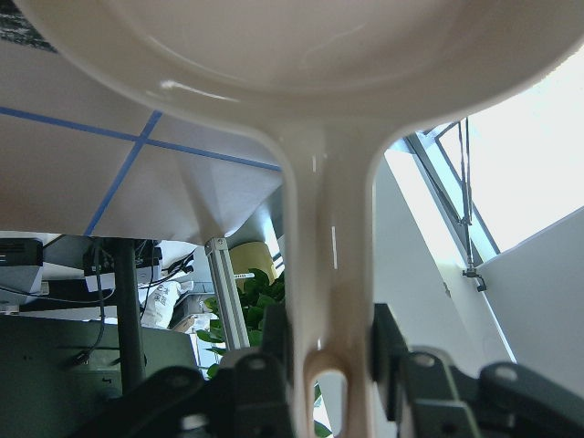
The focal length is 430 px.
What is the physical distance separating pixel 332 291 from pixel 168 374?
62mm

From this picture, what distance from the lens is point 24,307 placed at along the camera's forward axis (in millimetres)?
820

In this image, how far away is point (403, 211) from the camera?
5.572ft

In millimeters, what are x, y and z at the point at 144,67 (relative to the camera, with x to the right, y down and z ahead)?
(-58, -57, 160)

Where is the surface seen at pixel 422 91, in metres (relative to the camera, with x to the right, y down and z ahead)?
(0.047, -0.049, 0.164)

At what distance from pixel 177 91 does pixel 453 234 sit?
1751 millimetres

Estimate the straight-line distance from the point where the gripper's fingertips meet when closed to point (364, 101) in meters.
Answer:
0.086

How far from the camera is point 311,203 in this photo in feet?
0.469

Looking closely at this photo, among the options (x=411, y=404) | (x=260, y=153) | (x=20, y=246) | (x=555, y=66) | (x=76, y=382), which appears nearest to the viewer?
(x=411, y=404)

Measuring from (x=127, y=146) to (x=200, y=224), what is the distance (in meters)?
0.237

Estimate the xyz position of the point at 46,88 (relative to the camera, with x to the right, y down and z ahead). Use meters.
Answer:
(-0.249, -0.127, 0.418)

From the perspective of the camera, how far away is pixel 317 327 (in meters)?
0.146

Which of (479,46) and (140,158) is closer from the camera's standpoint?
(479,46)

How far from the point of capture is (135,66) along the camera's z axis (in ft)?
0.512

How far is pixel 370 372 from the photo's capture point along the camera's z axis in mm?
143

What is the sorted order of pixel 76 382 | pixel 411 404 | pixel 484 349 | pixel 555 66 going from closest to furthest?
pixel 411 404 < pixel 555 66 < pixel 76 382 < pixel 484 349

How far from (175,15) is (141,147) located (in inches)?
14.80

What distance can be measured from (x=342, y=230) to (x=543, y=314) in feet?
5.535

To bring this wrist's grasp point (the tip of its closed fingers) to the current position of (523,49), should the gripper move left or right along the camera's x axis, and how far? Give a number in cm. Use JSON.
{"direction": "right", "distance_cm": 6.7}

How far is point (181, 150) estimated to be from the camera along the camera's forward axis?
549 millimetres

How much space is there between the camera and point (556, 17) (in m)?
0.146

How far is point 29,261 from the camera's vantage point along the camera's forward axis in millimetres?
727

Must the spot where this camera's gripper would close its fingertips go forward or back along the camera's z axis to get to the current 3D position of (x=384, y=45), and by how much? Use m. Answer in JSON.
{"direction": "forward", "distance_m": 0.026}

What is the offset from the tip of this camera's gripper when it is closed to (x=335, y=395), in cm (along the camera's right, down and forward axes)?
(0.2, 2.9, 0.3)

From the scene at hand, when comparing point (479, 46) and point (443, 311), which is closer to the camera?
point (479, 46)

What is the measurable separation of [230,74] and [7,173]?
0.444 m

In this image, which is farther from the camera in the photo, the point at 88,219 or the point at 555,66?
the point at 88,219
